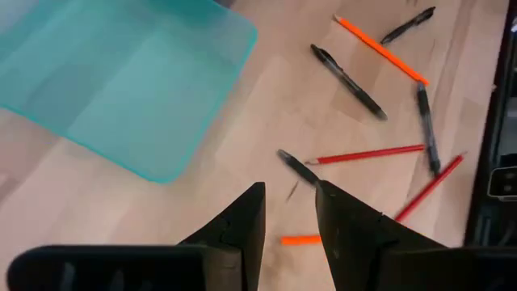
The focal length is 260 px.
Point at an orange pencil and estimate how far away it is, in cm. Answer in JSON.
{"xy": [384, 52], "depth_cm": 38.4}
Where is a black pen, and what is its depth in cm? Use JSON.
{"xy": [324, 56], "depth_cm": 35.6}
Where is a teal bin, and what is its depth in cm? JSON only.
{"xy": [121, 68], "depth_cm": 29.3}
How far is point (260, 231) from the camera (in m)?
0.085
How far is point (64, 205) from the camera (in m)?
0.247
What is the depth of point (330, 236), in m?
0.086
